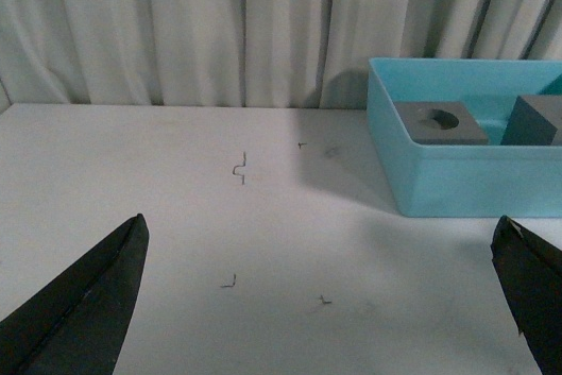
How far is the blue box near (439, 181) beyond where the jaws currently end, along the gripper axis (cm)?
28.2 cm
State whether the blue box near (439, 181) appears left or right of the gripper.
right
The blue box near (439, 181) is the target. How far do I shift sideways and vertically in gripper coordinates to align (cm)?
right: 16.7 cm; down: 19.8 cm
